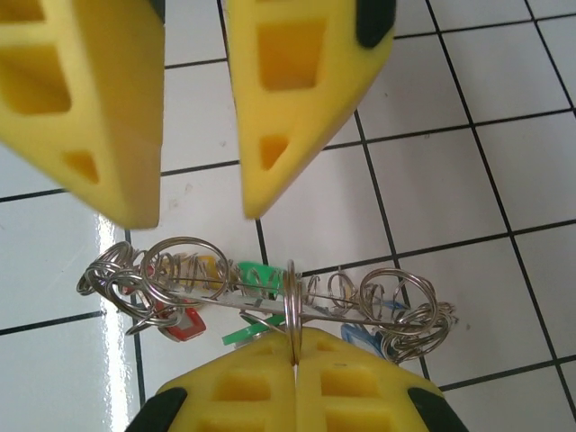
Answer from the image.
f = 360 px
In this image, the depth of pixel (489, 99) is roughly 32 centimetres.
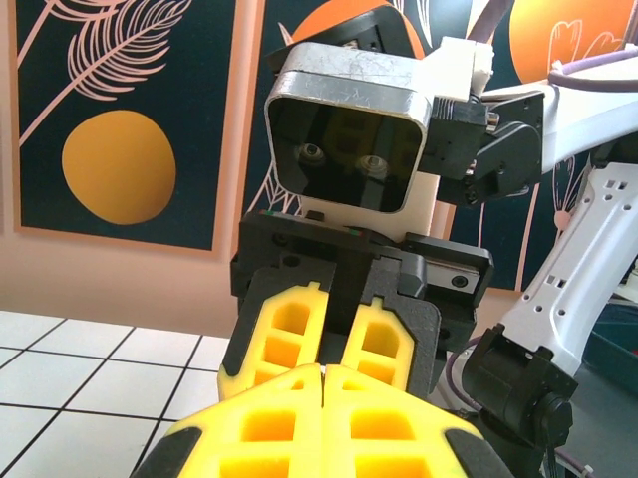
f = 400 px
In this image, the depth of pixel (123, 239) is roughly 64 centimetres.
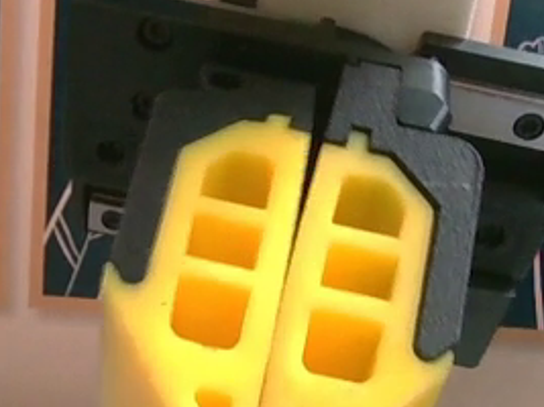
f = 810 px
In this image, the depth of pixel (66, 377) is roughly 65 centimetres.
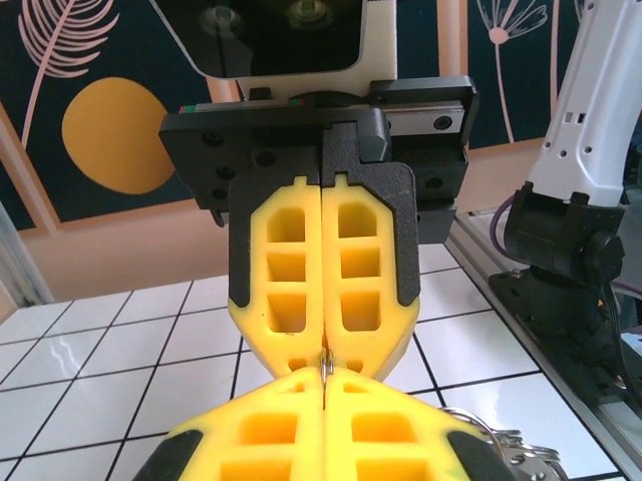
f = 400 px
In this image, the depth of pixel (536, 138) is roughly 65 centimetres.
